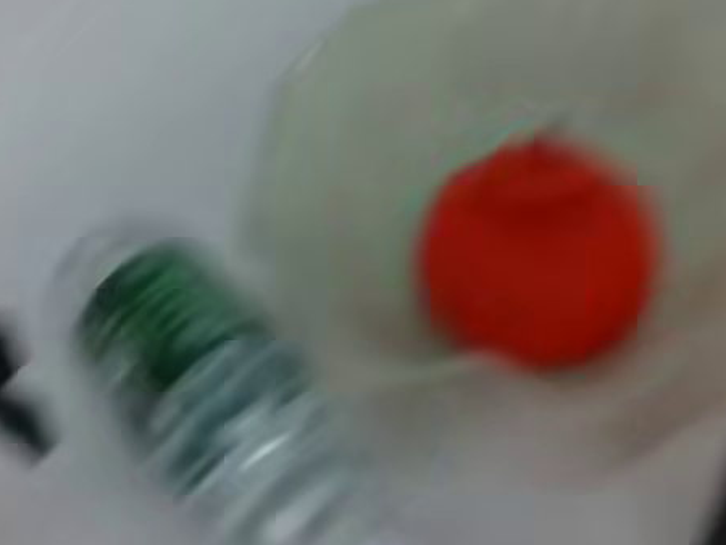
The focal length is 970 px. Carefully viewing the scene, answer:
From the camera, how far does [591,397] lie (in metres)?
0.341

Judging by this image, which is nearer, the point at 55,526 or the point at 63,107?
the point at 55,526

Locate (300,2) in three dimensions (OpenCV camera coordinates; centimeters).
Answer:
(-3.1, -13.3, 48.0)

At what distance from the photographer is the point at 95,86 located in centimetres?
46.8

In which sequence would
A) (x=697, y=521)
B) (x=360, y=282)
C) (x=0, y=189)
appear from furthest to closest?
(x=0, y=189) > (x=360, y=282) > (x=697, y=521)

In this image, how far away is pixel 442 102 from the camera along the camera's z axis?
0.401 m

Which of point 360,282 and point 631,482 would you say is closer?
point 631,482

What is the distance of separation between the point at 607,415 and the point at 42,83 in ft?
1.016

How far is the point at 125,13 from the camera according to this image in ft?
1.621

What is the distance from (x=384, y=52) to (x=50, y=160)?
164mm

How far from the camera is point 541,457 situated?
33.2 centimetres

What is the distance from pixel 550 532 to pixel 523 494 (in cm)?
1.5

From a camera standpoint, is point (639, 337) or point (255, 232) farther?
point (255, 232)

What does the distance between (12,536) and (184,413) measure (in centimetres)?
9.6

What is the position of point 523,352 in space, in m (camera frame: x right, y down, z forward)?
(0.057, 0.028, 0.348)

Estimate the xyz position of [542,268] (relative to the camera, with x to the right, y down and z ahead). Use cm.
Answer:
(6.2, -0.1, 33.7)

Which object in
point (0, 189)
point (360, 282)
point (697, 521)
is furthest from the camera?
point (0, 189)

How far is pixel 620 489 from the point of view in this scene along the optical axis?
322 mm

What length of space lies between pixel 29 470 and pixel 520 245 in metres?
0.194

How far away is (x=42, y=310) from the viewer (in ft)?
1.299

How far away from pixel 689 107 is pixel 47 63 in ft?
0.987

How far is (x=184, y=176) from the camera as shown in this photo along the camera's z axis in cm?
42.6

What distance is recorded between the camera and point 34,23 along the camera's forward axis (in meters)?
0.500
